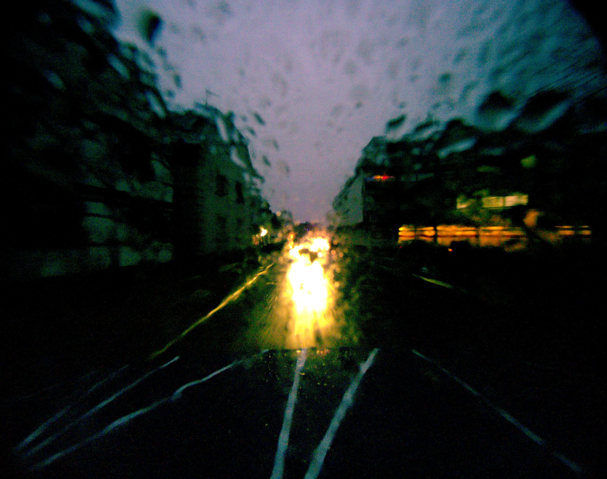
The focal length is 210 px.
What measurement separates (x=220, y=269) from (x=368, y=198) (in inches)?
706

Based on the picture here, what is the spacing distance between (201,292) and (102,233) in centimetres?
321

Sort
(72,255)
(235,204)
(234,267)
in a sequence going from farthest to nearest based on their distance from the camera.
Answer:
(235,204)
(234,267)
(72,255)

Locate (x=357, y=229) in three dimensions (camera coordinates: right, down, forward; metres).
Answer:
(7.82, -1.88, 31.82)

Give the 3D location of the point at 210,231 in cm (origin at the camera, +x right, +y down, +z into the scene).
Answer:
(-498, -54, 1126)

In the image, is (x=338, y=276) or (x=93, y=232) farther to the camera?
(x=338, y=276)

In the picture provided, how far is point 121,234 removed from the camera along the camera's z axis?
21.9 ft

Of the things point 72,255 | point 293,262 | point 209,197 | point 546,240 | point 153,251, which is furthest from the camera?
point 546,240

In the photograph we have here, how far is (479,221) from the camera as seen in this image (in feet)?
72.7

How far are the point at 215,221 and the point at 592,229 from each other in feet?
101

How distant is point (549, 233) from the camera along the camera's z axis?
20.1 metres

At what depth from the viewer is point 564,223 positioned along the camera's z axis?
64.1 feet

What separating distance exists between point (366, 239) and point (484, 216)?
11606mm

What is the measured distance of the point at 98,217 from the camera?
602 centimetres

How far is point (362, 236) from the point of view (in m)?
28.2

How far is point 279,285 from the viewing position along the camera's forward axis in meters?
8.19

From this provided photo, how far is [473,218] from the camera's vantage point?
2103 centimetres

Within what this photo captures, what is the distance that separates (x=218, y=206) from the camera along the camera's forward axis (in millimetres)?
12088

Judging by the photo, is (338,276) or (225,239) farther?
(225,239)

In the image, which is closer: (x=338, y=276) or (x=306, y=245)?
(x=338, y=276)

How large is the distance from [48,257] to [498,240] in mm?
30811

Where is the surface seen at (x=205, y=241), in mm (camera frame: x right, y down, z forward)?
(-5037, -24, 10812)

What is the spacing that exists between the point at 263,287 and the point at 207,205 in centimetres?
578
